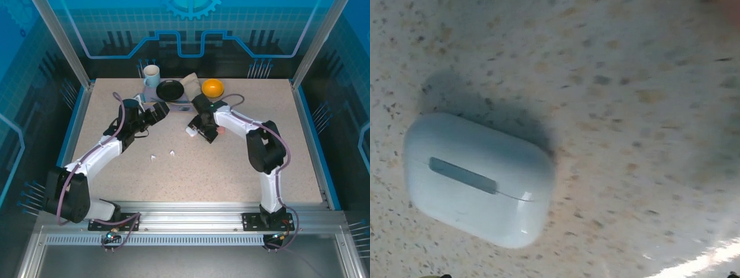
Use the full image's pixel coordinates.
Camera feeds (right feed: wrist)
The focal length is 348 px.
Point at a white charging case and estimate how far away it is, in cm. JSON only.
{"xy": [479, 180], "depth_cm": 12.0}
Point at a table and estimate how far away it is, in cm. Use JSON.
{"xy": [671, 170], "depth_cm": 12.1}
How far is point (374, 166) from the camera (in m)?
0.162
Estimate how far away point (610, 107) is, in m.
0.119
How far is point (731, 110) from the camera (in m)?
0.108
